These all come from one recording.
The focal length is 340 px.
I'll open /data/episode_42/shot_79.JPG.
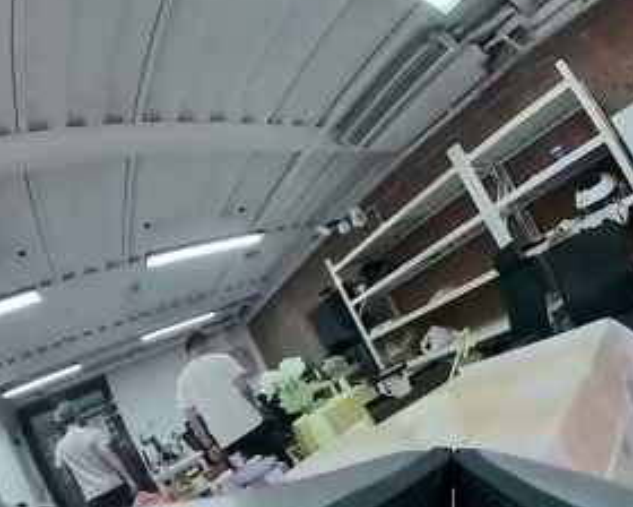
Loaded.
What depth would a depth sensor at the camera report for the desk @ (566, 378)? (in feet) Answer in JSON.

{"value_ft": 1.5}

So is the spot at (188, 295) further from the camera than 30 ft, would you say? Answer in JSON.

{"value": false}

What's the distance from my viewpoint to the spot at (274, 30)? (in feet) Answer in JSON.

{"value_ft": 6.6}

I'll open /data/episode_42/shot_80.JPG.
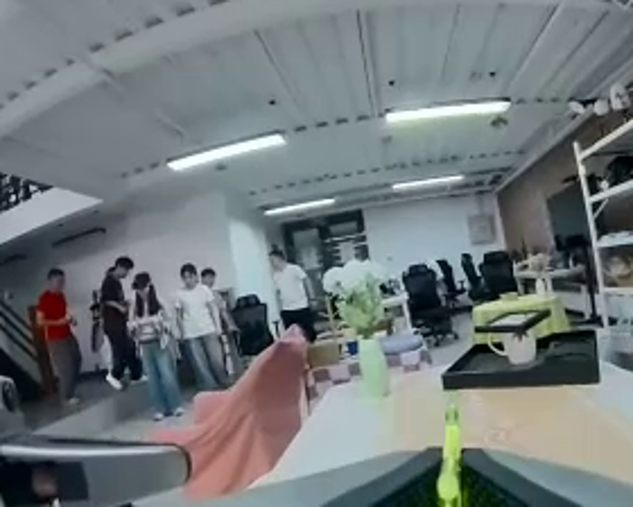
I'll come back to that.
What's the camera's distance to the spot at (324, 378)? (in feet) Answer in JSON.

{"value_ft": 5.3}

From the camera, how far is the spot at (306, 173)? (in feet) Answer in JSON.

{"value_ft": 17.7}

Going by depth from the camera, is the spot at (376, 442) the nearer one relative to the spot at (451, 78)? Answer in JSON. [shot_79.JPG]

{"value": true}

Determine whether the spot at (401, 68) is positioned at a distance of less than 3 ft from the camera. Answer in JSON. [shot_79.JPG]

{"value": false}

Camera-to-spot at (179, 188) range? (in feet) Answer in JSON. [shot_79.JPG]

{"value_ft": 10.3}

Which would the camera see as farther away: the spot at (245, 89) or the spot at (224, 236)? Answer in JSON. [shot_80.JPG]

{"value": "spot at (224, 236)"}

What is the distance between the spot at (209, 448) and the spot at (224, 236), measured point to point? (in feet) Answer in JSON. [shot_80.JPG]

{"value_ft": 13.6}

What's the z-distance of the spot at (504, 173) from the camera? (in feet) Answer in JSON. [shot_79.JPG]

{"value_ft": 8.4}

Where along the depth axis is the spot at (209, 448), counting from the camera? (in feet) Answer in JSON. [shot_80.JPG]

{"value_ft": 4.1}

